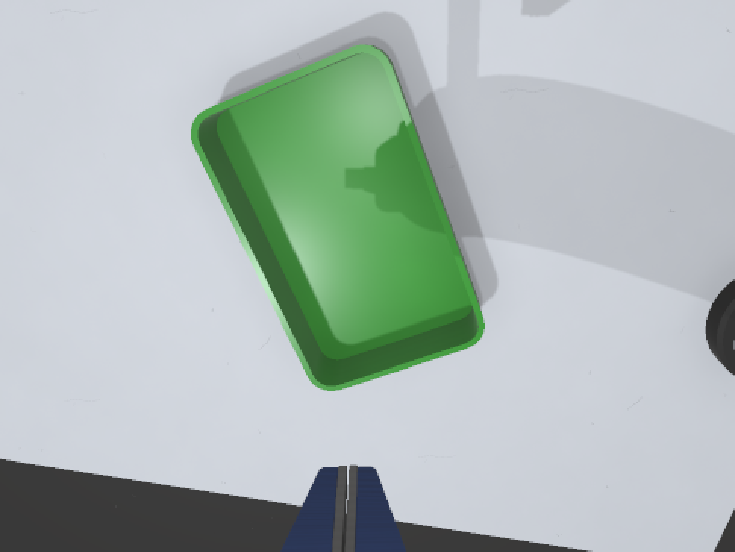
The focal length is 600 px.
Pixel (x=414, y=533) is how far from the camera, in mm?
1331 millimetres
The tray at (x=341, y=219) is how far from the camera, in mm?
422 millimetres
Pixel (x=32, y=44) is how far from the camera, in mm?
397 millimetres
